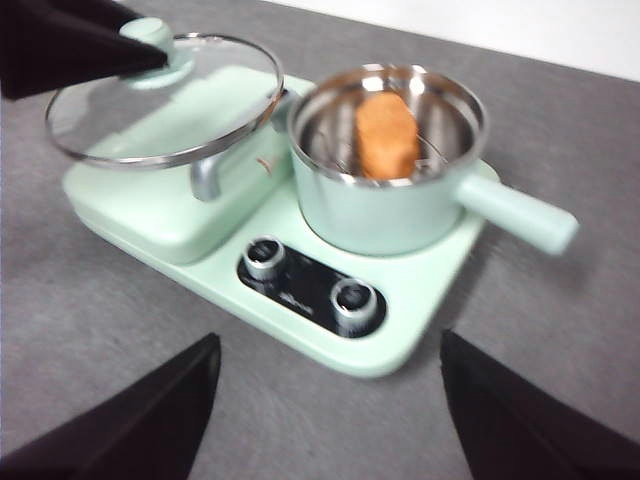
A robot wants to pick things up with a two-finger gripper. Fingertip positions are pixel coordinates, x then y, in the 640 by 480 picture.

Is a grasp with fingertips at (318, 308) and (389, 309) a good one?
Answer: Yes

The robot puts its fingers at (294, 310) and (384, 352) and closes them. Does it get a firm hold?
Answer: No

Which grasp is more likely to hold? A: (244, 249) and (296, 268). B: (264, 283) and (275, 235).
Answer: A

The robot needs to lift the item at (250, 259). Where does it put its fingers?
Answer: [[235, 250], [302, 272]]

